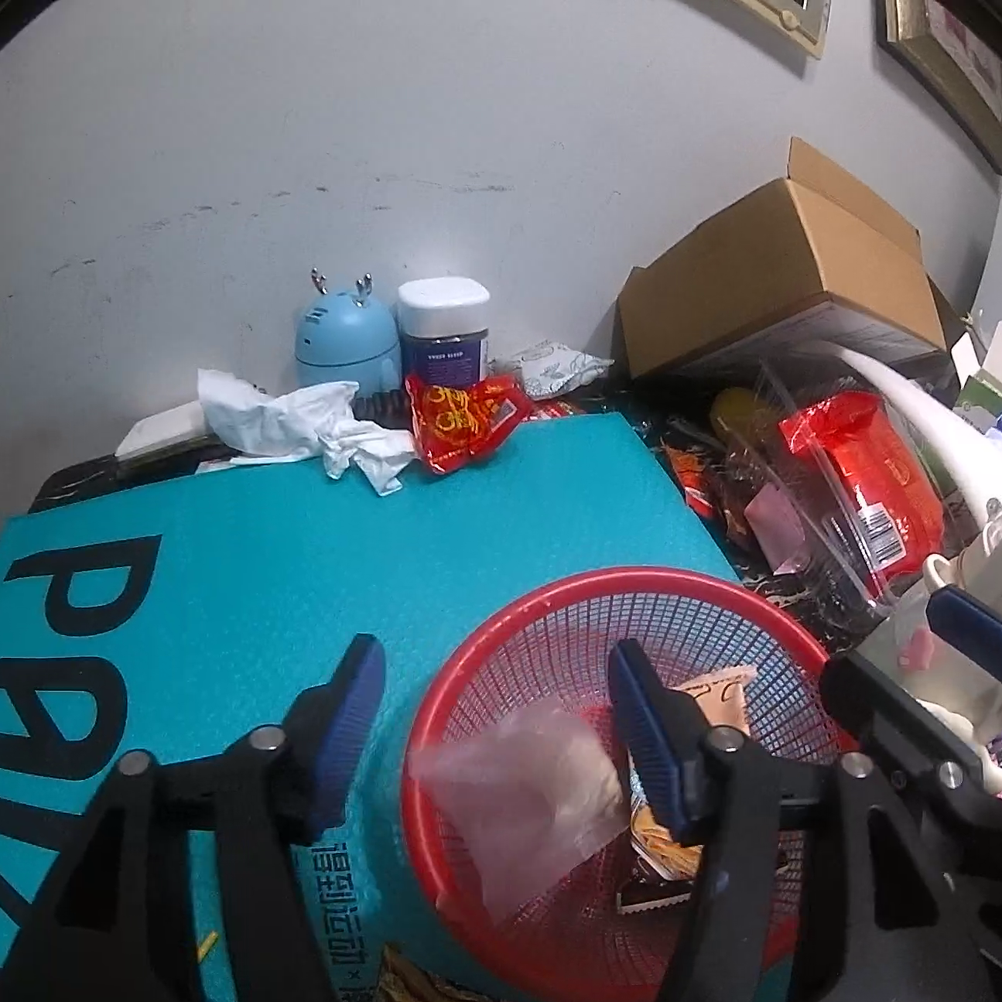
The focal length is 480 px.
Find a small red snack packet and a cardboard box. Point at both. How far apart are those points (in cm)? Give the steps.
Small red snack packet: at (456, 424), depth ≈ 31.8 cm
Cardboard box: at (809, 256), depth ≈ 20.2 cm
Offset across the image ≈ 23.0 cm
Depth offset = 31.8 - 20.2 = 11.6 cm
Straight-line distance = √(offset across the image² + depth offset²) = √(23.0² + 11.6²) = 25.8 cm
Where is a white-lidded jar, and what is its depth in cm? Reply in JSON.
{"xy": [444, 316], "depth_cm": 32.5}
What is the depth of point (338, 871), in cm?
15.4
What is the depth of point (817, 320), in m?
0.242
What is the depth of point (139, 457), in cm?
31.5
